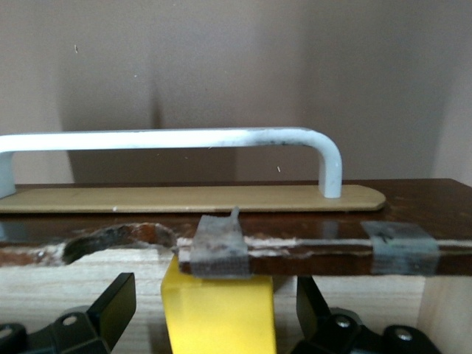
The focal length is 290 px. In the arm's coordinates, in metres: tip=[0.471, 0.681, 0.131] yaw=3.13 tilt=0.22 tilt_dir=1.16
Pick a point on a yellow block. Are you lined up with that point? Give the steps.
Yellow block: at (219, 318)
Where the gripper would land: (219, 282)
Error right in the picture ~ 0.005 m
Error up in the picture ~ 0.004 m
Picture right, in the arm's axes = (cos(yaw), sin(yaw)) = (cos(3.13), sin(3.13)) = (-1.000, 0.012)
Picture up, in the arm's axes = (-sin(yaw), cos(yaw)) = (-0.012, -1.000)
Move = error right * picture right + error up * picture up = 0.005 * (-1.000, 0.012) + 0.004 * (-0.012, -1.000) = (-0.005, -0.004) m
New position = tip + move = (0.471, 0.681) + (-0.005, -0.004) = (0.466, 0.677) m
Length of the move = sqrt((-0.005)**2 + (-0.004)**2) = 0.006 m
Lined up (within 0.02 m)? 0.006 < 0.02, so yes
